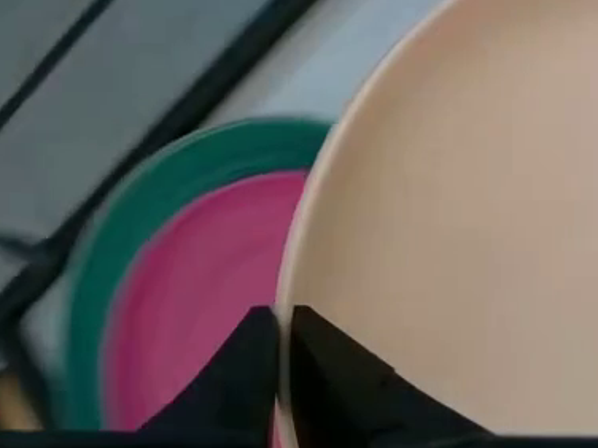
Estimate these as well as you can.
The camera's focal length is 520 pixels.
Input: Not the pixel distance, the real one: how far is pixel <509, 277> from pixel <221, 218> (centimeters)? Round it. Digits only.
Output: 17
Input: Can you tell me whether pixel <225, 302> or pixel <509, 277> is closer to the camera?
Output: pixel <509, 277>
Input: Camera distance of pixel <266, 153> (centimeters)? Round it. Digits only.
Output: 30
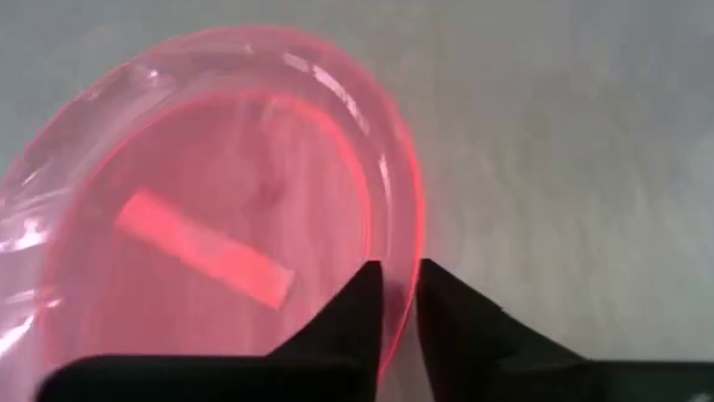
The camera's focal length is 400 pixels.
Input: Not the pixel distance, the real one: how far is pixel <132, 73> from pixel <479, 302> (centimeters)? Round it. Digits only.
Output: 18
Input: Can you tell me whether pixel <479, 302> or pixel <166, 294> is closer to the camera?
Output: pixel <479, 302>
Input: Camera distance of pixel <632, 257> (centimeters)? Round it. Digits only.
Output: 10
